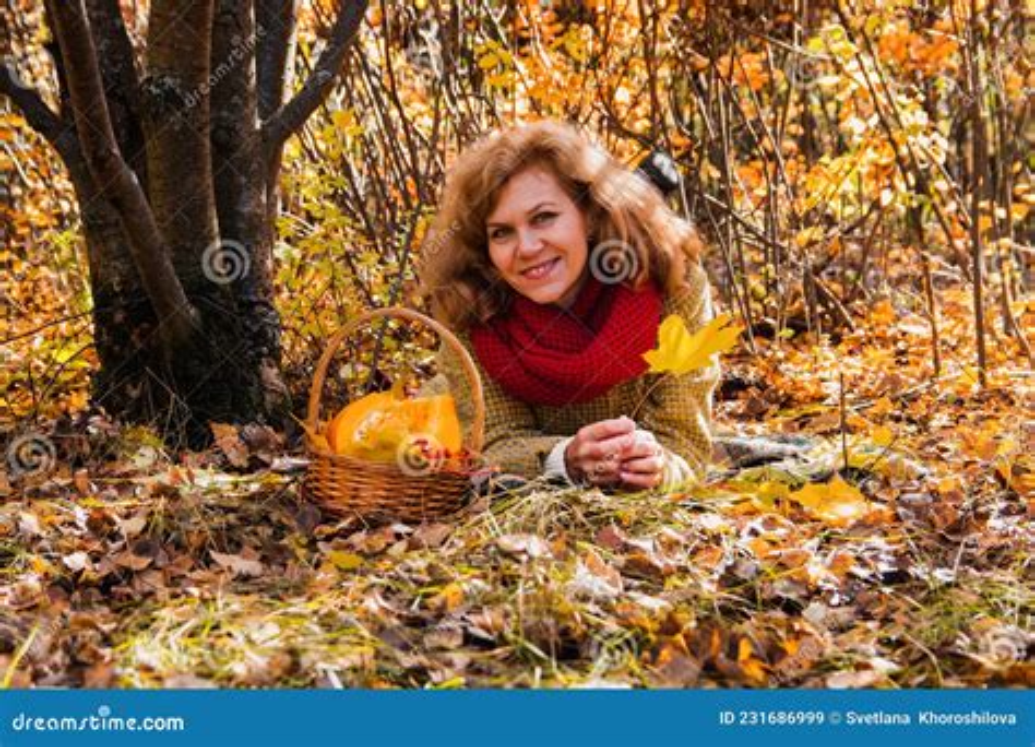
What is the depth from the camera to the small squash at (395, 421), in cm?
270.5
